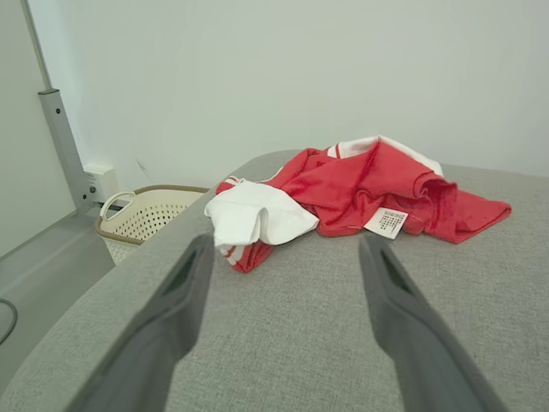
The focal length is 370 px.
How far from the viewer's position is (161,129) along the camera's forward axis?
2.754 ft

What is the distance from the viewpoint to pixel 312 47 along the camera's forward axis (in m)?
0.653

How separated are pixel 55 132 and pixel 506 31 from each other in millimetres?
905

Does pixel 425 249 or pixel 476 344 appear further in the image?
pixel 425 249

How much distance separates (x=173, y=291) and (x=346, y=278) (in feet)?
0.696

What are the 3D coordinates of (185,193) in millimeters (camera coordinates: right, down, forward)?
(-211, -29, 864)

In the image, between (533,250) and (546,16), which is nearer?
(533,250)

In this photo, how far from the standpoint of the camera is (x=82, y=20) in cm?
79.3

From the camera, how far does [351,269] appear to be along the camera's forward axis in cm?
28.7

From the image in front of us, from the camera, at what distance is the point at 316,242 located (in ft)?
1.050

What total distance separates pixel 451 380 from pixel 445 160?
2.160ft

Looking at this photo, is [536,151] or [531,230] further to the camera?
[536,151]

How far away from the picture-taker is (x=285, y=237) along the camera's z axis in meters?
0.311

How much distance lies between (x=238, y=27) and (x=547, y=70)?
20.54 inches

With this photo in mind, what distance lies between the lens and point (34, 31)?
0.763m

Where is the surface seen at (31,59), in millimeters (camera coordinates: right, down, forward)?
(-515, -310, 765)

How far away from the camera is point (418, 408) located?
66 millimetres

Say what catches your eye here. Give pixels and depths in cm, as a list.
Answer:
- garment (372, 190): 32.6 cm
